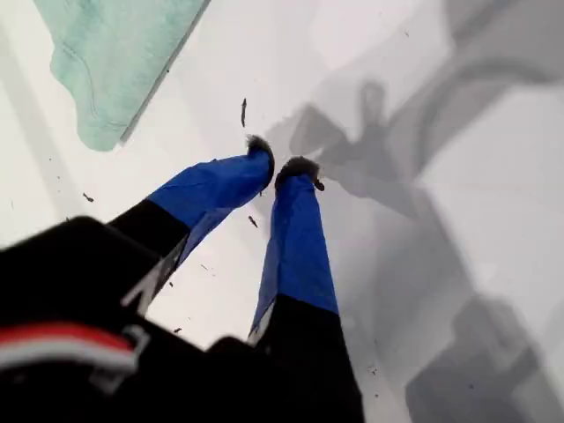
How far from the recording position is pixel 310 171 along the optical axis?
0.153m

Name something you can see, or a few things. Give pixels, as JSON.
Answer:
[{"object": "shirt", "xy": [115, 52]}]

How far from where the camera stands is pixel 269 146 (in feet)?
0.533

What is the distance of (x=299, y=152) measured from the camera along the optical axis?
15.4 centimetres
